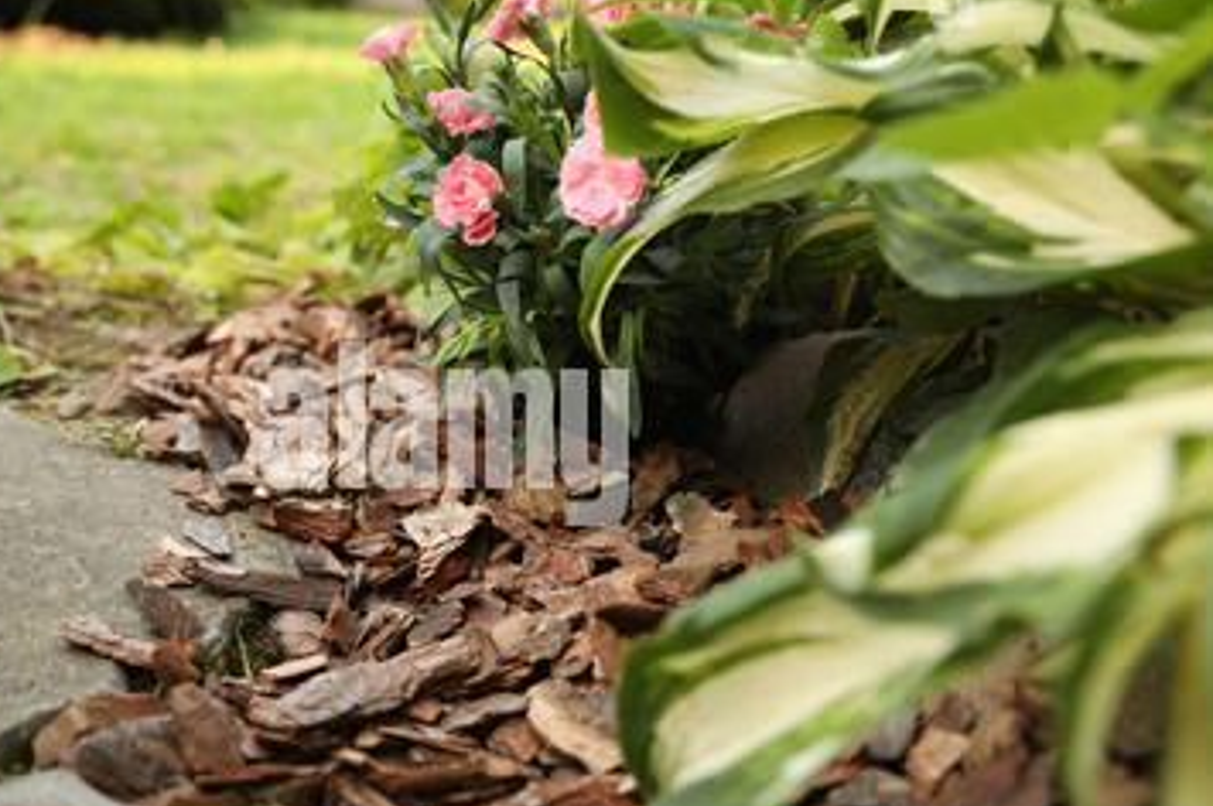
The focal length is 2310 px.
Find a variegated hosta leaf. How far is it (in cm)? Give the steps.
Pixel: (1030, 227)
Edge pixels: (879, 223), (1207, 240)
Size in pixels = sqrt((1207 - 879)**2 + (240 - 223)**2) = 328 px
Real size ~ 13.1 cm
Depth = focal length * real size / size in pixels = 2310 * 13.1 / 328 = 92.3 cm
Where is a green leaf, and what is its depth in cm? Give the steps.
Pixel: (705, 90)
Edge pixels: (599, 90), (879, 90)
Size in pixels = 879 - 599 = 280 px
Real size ~ 11.9 cm
Depth = focal length * real size / size in pixels = 2310 * 11.9 / 280 = 98.2 cm
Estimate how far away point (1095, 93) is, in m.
0.795
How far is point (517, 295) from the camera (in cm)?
123.0
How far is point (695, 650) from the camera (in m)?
0.868
